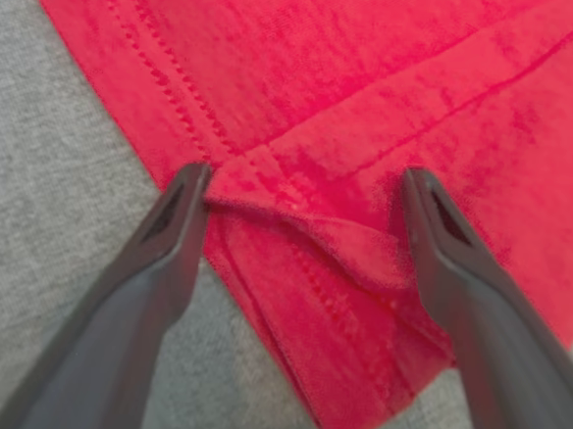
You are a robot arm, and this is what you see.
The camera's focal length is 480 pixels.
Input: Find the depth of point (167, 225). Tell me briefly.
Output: Point (167, 225) has a depth from the camera of 3.4 in.
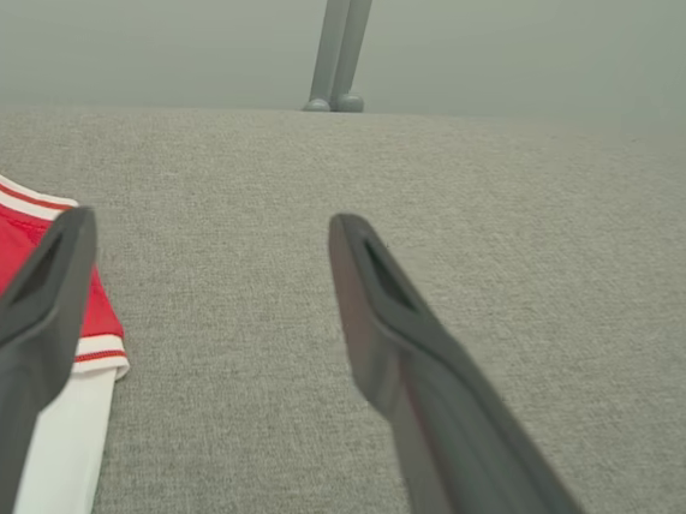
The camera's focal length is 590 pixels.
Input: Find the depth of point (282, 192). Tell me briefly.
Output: Point (282, 192) has a depth from the camera of 13.2 in.
